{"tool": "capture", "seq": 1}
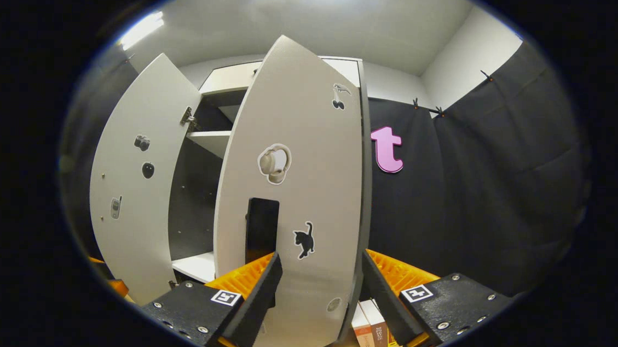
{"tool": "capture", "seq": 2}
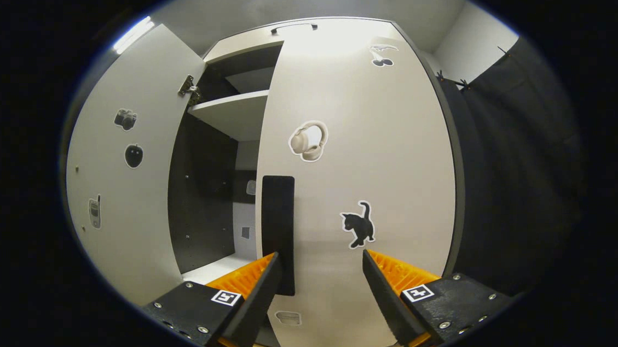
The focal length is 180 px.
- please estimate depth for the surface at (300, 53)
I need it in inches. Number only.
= 10
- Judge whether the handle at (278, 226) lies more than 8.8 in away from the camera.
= No.
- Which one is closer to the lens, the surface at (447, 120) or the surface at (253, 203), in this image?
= surface at (447, 120)
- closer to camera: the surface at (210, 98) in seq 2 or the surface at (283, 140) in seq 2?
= surface at (283, 140) in seq 2
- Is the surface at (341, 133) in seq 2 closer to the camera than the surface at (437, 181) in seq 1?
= Yes.
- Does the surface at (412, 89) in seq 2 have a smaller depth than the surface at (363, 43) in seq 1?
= Yes.
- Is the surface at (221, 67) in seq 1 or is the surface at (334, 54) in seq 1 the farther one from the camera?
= surface at (334, 54) in seq 1
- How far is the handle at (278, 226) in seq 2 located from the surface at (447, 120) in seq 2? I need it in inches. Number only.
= 11
